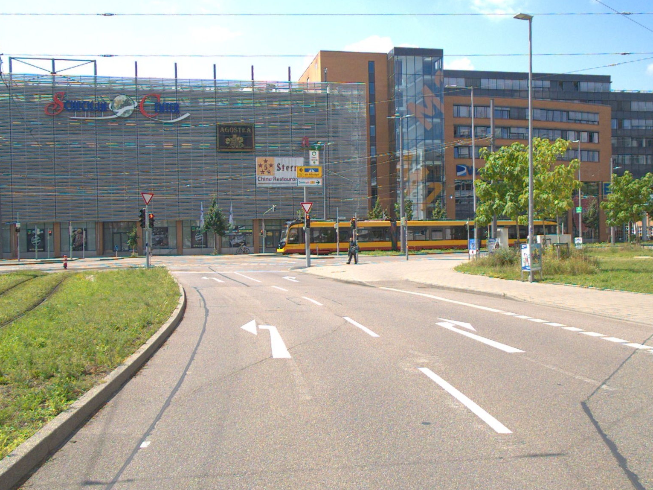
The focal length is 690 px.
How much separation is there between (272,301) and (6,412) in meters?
13.1

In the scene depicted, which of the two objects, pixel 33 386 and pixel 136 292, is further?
pixel 136 292

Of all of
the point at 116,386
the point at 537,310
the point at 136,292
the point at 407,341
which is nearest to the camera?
the point at 116,386

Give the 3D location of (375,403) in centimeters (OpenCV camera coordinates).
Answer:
(48, 147, 670)

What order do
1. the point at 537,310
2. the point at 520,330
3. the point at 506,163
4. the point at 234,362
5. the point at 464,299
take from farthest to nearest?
the point at 506,163 → the point at 464,299 → the point at 537,310 → the point at 520,330 → the point at 234,362

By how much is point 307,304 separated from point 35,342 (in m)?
8.85

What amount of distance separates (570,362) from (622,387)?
1578 millimetres

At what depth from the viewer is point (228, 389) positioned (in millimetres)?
7482

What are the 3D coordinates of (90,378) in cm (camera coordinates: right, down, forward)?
(-256, 138, 753)

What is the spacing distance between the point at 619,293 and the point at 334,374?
1283 centimetres

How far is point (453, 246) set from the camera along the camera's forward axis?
78.1 meters

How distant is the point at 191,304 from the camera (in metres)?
18.2

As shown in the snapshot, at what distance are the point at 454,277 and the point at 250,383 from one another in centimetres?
2052

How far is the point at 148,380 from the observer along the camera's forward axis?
7916 mm

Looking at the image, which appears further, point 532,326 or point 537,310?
point 537,310

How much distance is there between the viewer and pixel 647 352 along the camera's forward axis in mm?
9608

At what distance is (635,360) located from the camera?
9091 millimetres

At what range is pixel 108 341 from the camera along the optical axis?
993cm

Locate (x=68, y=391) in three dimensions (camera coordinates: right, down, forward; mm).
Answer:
(-2338, 1260, 6276)

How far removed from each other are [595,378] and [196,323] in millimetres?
8062

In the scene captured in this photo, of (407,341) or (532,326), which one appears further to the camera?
(532,326)

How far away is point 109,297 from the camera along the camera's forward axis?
63.2ft

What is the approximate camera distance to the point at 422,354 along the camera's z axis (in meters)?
9.72
